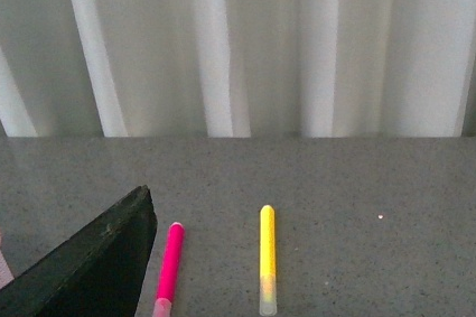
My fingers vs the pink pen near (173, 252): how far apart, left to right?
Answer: 130 millimeters to the left
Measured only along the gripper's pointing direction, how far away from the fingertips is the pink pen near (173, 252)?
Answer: About 233 millimeters
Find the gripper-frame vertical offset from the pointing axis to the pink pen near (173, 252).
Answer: 283 millimeters down
